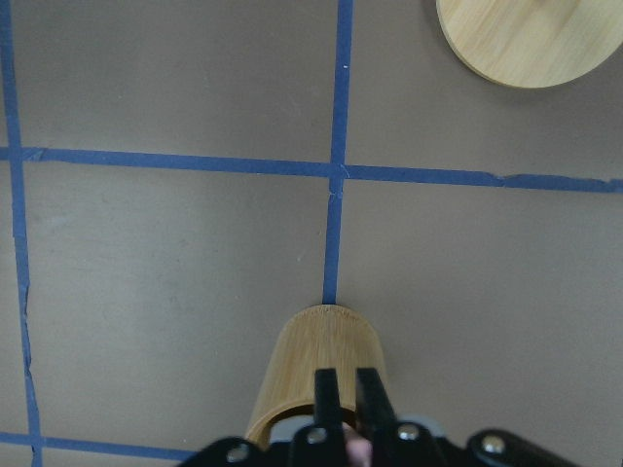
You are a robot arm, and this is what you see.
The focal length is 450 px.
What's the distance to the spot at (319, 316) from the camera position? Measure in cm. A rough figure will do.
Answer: 32 centimeters.
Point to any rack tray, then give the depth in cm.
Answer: Rack tray not found.
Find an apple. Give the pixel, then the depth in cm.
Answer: Can't see any apple.
